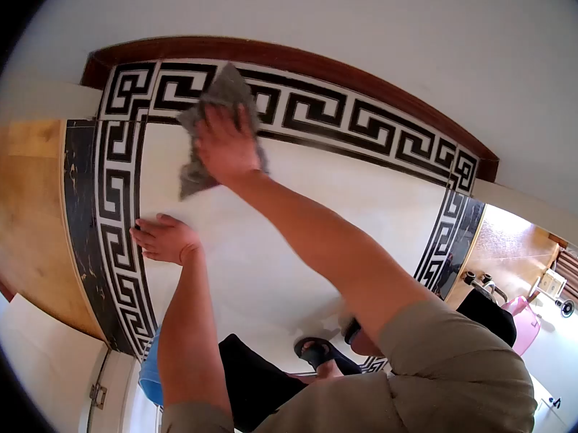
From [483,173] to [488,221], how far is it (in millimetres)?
277

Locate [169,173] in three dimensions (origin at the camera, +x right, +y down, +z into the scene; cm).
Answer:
(-23.9, -8.2, 39.1)

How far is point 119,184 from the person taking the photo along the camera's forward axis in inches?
15.10

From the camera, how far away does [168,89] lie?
0.335m

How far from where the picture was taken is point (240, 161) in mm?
363

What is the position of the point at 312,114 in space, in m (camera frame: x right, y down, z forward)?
(0.044, -0.201, 0.402)

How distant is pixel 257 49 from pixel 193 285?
40.8cm

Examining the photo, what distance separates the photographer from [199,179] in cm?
41.5

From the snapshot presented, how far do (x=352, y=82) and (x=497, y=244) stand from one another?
1044mm

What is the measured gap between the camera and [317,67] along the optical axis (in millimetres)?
344

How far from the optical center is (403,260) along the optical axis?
65.1 cm

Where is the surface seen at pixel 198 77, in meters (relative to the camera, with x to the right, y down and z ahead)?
(-0.182, -0.261, 0.338)

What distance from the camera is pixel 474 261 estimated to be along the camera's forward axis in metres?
0.722

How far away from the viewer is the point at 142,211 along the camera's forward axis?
412mm

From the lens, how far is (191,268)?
0.365 m
